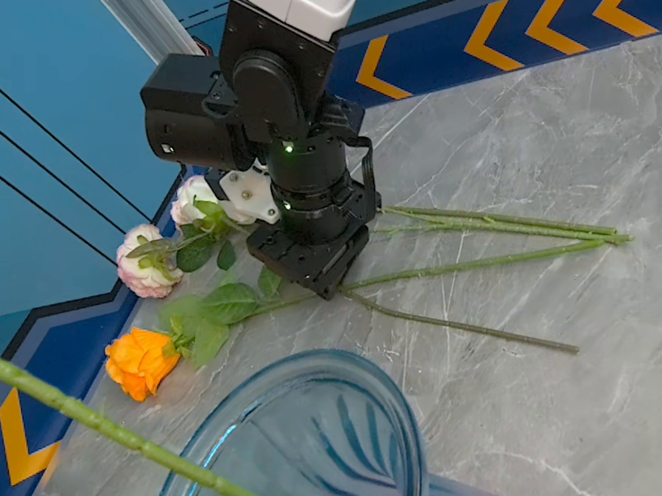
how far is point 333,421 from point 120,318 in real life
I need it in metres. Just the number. 0.592
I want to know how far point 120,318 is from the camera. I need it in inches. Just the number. 29.3
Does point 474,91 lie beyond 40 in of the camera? no
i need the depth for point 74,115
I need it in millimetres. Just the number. 729
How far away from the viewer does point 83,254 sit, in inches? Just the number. 28.4
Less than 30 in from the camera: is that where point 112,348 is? yes
